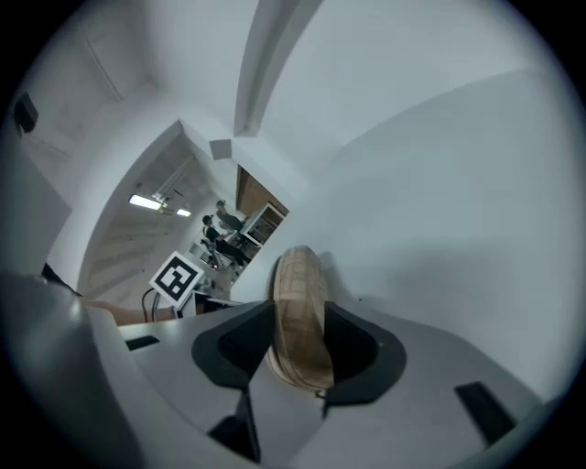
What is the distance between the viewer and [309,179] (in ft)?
4.25

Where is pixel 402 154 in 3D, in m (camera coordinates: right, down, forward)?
(0.254, -0.190, 0.250)

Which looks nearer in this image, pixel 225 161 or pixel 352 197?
pixel 352 197

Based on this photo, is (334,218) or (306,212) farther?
(306,212)

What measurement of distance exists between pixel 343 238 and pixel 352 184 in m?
0.20

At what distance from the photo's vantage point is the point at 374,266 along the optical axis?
15.7 centimetres

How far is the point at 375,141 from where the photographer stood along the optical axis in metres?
0.42

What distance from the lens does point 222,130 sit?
104.2 cm

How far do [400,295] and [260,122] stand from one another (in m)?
1.37

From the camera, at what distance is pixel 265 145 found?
1.20m

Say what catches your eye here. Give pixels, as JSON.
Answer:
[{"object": "case", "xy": [298, 293]}]

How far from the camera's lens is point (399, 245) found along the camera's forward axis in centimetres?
14.5

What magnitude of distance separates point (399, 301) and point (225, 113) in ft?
4.71

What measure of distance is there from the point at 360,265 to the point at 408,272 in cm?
6.5

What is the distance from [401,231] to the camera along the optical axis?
6.09 inches

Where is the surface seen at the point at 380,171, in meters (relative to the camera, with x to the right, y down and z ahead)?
(0.203, -0.149, 0.281)

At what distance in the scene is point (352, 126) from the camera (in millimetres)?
620

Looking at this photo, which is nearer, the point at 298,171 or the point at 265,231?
the point at 298,171
